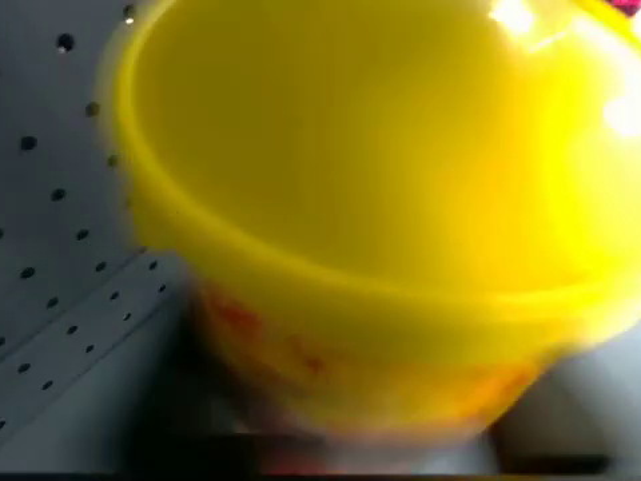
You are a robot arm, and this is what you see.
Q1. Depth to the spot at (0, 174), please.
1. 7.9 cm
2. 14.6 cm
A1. 2.

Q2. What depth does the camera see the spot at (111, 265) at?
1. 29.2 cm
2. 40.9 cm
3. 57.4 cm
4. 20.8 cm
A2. 4.

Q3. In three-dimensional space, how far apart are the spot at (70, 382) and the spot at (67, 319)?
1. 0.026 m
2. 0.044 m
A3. 2.

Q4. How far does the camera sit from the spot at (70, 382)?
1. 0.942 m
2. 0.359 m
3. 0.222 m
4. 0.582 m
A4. 3.

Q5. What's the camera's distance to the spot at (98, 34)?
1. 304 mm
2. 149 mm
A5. 2.

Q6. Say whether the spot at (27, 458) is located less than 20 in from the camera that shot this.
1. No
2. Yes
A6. 2.

